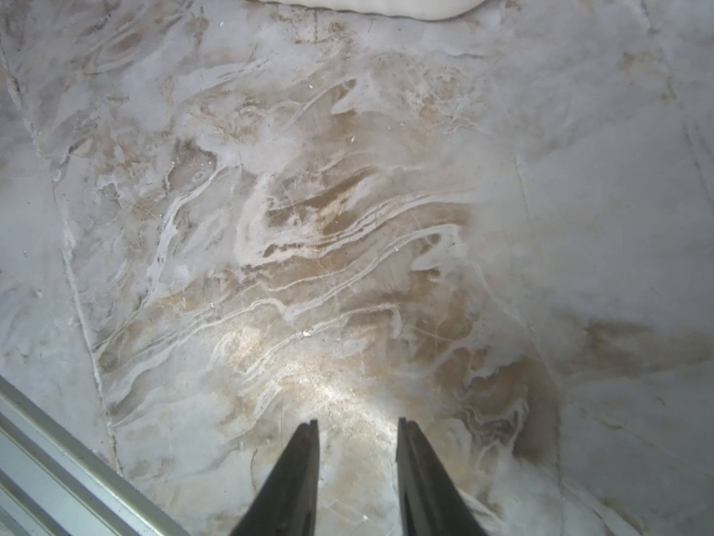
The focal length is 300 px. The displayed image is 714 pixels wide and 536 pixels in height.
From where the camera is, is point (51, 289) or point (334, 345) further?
point (51, 289)

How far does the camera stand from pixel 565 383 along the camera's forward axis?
137mm

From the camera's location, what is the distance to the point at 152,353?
0.607 ft

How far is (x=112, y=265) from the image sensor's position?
0.195 meters

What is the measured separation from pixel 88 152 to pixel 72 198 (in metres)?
0.031

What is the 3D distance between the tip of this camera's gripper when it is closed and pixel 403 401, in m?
0.061

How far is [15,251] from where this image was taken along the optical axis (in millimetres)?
214

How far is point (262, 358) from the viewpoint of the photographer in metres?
0.168

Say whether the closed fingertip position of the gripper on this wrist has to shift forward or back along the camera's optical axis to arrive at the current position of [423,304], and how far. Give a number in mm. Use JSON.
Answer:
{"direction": "forward", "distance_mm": 56}

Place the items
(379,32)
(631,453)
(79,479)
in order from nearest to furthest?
1. (631,453)
2. (379,32)
3. (79,479)

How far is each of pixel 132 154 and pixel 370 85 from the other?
16.0 centimetres

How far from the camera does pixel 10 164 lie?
0.720ft

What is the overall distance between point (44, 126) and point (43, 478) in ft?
0.734

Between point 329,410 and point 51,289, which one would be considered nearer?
point 329,410

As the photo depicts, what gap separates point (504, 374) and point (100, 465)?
0.802 ft

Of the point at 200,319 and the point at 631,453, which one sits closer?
the point at 631,453

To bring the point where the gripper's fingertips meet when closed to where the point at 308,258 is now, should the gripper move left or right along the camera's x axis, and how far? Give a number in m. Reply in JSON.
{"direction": "left", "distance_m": 0.028}

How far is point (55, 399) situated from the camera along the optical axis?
199 mm

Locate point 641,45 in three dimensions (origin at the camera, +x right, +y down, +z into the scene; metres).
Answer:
(0.132, -0.096, 0.138)

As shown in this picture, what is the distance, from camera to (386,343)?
0.506 ft

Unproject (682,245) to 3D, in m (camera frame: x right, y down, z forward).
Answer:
(0.143, -0.009, 0.131)

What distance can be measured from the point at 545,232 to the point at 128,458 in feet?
0.868

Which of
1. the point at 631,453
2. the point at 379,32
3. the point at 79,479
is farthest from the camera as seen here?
the point at 79,479

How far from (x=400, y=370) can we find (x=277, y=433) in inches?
2.95

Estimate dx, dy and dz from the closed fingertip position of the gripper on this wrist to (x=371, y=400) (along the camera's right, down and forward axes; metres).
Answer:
(0.007, 0.013, 0.059)

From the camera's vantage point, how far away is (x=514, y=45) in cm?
15.0

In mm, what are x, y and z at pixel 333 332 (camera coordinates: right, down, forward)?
(-12, 32, 160)
